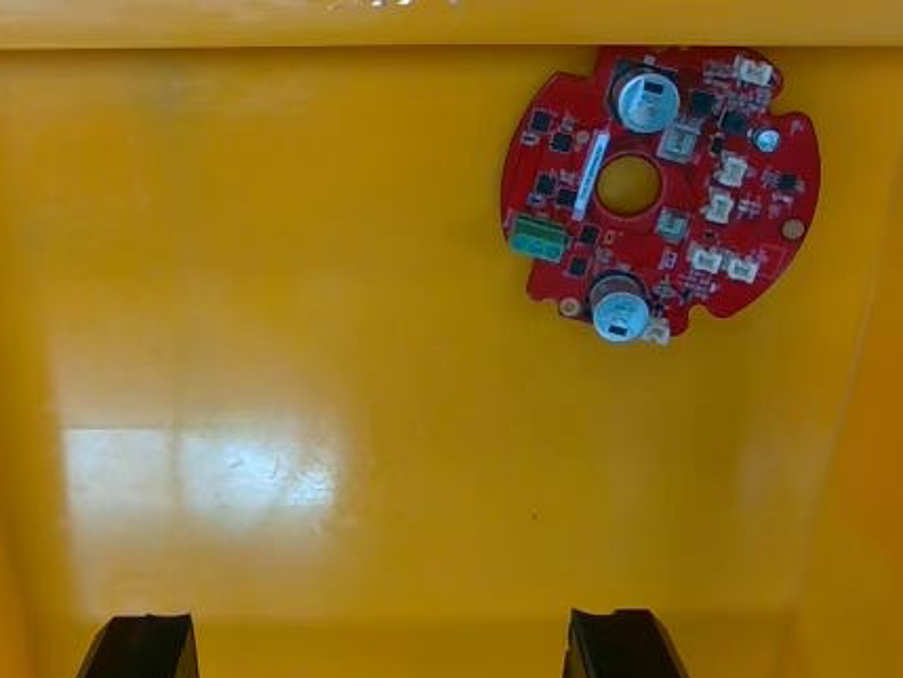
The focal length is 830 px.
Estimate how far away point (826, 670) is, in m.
0.31
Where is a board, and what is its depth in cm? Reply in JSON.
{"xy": [575, 163], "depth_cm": 24.4}
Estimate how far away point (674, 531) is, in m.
0.31
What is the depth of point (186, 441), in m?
0.29
